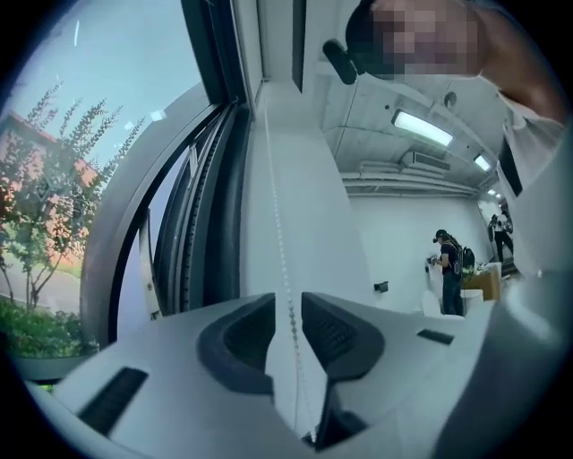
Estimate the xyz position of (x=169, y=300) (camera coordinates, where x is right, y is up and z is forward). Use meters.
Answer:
(-0.163, -0.102, 0.138)

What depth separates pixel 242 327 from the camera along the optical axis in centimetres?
6.8

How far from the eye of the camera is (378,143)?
1607 mm

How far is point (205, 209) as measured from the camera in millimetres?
192

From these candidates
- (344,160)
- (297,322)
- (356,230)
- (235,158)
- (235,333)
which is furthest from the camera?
(344,160)

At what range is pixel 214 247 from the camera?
0.198 m

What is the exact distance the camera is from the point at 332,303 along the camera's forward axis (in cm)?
8.3

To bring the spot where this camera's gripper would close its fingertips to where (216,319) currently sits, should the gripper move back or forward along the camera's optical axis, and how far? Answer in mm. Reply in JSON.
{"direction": "back", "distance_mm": 49}

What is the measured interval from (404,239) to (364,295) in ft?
8.349

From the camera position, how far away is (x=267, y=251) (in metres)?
0.236

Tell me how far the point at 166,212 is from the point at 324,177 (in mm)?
353

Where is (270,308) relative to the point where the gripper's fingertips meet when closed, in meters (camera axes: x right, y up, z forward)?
(-0.021, -0.014, -0.009)

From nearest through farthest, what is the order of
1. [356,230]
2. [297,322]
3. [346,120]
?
[297,322] < [356,230] < [346,120]

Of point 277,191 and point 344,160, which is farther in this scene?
point 344,160

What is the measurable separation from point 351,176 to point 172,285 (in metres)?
2.119

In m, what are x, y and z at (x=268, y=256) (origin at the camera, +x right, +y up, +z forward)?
(-0.034, -0.052, 0.232)

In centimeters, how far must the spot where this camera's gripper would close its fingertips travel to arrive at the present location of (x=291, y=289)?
11.2

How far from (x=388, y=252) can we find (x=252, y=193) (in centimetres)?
232.6

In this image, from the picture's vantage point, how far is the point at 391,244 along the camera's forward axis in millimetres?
1880

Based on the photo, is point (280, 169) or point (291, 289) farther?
point (280, 169)

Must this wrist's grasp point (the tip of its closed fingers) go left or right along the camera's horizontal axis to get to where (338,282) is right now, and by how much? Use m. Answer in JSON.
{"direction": "right", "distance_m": 0.079}

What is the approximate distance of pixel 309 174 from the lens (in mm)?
298

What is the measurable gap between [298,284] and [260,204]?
170mm

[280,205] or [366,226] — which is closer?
[280,205]

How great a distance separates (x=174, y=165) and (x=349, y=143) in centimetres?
209.5

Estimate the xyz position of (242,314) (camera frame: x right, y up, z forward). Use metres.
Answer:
(-0.028, -0.054, 0.072)

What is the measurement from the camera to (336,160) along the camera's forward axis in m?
1.914
